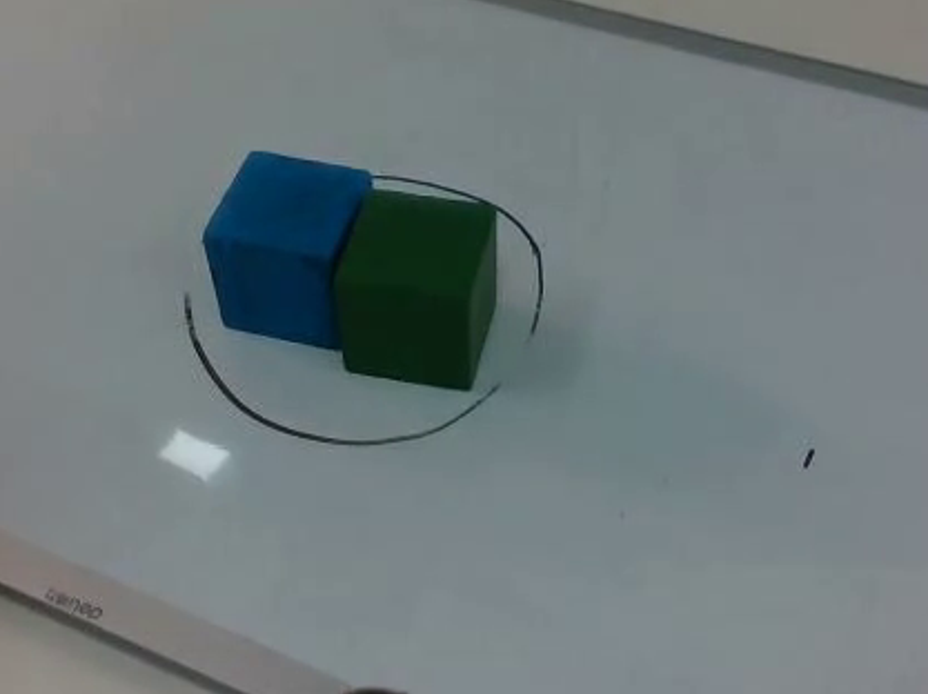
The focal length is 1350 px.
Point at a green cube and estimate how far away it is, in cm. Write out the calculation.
Position in the image: (415, 281)
Edge pixels: (402, 379), (428, 198)
Span in pixels = √((428 - 402)² + (379 - 198)²) = 183 px
Real span ≈ 6.6 cm
Distance from the camera = focal length · real span / span in pixels = 1350 · 6.6 / 183 = 48.7 cm
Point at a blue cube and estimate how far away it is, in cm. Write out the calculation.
Position in the image: (277, 232)
Edge pixels: (262, 335), (297, 158)
Span in pixels = √((297 - 262)² + (335 - 158)²) = 180 px
Real span ≈ 6.7 cm
Distance from the camera = focal length · real span / span in pixels = 1350 · 6.7 / 180 = 50.2 cm
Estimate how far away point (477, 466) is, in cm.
47.8
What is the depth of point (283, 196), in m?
0.50
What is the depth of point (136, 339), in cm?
52.6
